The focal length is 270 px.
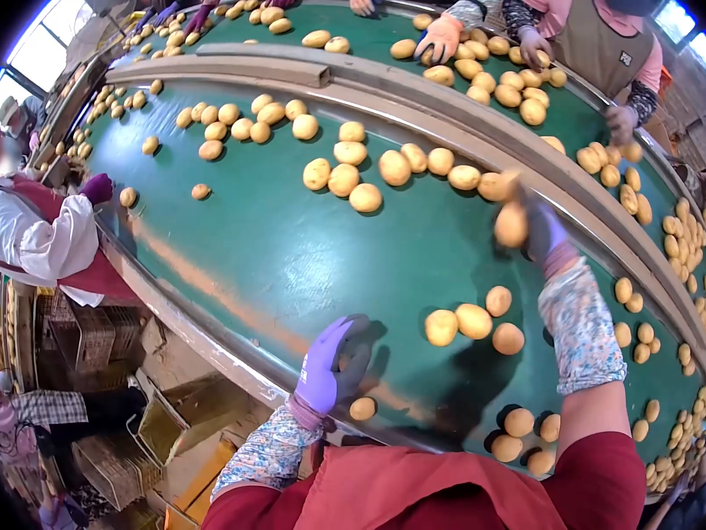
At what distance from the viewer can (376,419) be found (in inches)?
15.92

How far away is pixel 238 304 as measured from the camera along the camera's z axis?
473 mm

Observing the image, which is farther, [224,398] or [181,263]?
[224,398]

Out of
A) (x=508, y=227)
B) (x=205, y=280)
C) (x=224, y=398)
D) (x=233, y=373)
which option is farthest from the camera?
(x=224, y=398)

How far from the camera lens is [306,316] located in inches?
18.11

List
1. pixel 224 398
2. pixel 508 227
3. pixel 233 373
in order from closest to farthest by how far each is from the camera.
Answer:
pixel 508 227 < pixel 233 373 < pixel 224 398

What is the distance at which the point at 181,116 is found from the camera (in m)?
0.54

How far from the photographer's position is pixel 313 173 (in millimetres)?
457

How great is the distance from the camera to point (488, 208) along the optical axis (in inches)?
17.91

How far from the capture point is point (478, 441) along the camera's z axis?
384 mm

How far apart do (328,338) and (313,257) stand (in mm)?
179

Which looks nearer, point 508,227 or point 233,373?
point 508,227

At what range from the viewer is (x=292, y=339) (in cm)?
45.4

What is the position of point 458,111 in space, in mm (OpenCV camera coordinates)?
(186, -278, 405)

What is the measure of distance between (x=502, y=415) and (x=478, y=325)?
7.62 inches

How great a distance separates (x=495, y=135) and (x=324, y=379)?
48.8 cm

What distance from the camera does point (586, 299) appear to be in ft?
0.78

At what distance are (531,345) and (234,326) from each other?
553 mm

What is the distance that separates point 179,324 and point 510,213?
594 mm

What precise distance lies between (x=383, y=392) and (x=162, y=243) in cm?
56.6

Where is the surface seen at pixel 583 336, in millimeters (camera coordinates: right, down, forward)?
(272, 81, 226)

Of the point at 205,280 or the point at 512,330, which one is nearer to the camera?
the point at 512,330

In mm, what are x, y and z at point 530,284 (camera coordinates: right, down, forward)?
(332, 33, 428)
